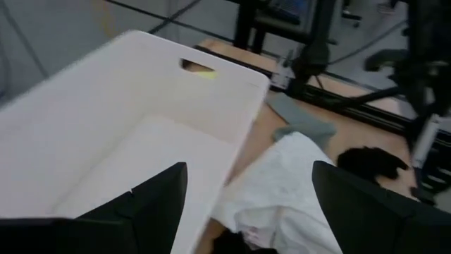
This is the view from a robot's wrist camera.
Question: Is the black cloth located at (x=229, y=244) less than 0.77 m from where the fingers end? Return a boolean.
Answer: True

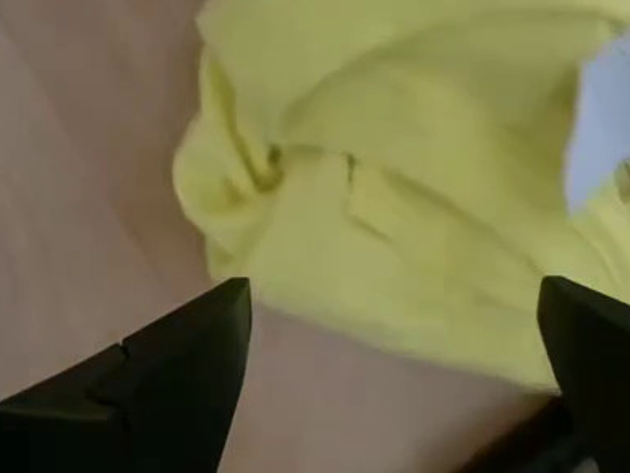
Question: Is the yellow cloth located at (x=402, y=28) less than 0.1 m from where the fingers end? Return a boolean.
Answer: True

